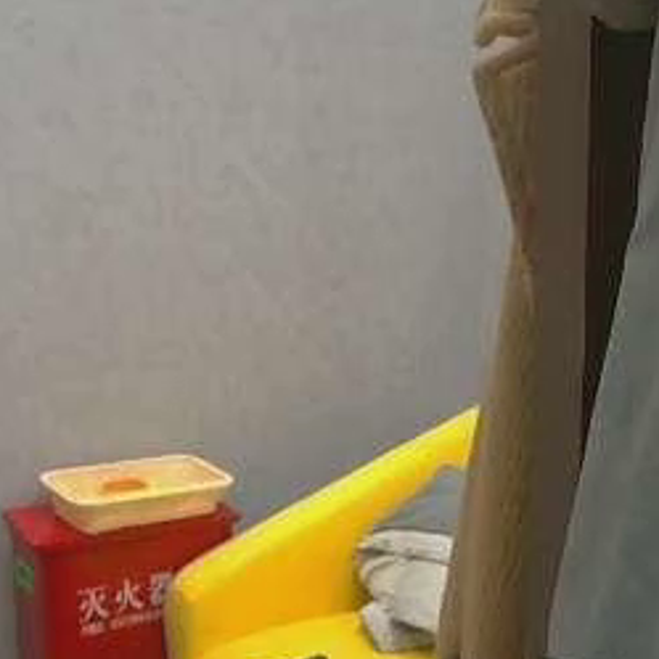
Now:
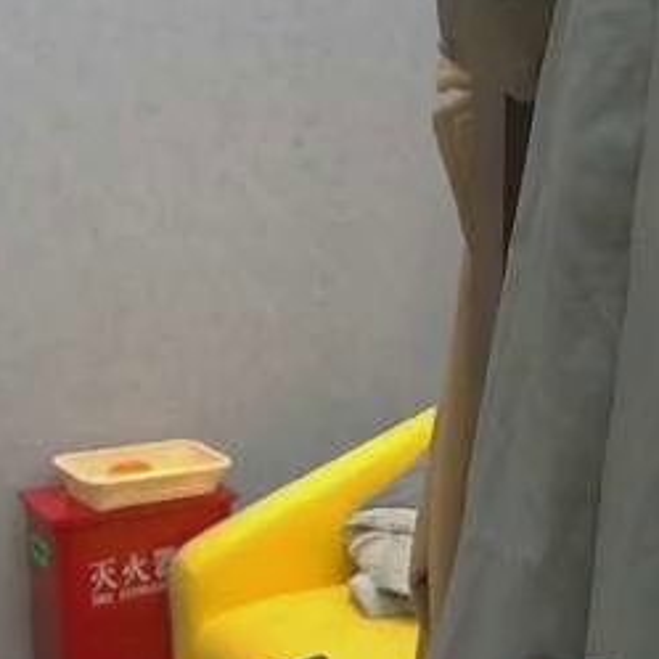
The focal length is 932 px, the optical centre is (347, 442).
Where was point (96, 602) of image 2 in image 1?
[86, 632]
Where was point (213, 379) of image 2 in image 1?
[214, 389]
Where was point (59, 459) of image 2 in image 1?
[46, 476]
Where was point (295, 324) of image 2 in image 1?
[303, 329]
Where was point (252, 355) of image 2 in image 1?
[257, 364]
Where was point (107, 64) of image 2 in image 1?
[99, 49]
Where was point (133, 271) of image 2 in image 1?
[128, 272]
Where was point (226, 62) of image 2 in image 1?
[228, 47]
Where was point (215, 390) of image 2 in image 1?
[217, 401]
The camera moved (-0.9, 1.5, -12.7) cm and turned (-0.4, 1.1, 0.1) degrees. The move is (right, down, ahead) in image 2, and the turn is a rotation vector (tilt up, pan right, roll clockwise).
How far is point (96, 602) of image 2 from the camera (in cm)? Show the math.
Match in image 1: (86, 632)
Lens distortion: small
Corrected for the turn = (86, 632) rotated by (0.4, -1.1, -0.1) degrees = (67, 627)
Disparity in x = 67 - 96 = -29 px
Pixels from centre = 67 - 347 = -280 px
Depth = (focal length * move right - pixels from centre * move ahead) / disparity = (932 * (-0.9) - (-280) * (-12.7)) / (-29) = (-838.8 - 3556) / (-29) = -4394.8 / (-29) = 151.5 cm
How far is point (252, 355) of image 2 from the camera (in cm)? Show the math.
Match in image 1: (257, 364)
Lens distortion: small
Corrected for the turn = (257, 364) rotated by (0.4, -1.1, -0.1) degrees = (239, 357)
Disparity in x = 239 - 252 = -13 px
Pixels from centre = 239 - 347 = -108 px
Depth = (focal length * move right - pixels from centre * move ahead) / disparity = (932 * (-0.9) - (-108) * (-12.7)) / (-13) = (-838.8 - 1371.6) / (-13) = -2210.4 / (-13) = 170.0 cm
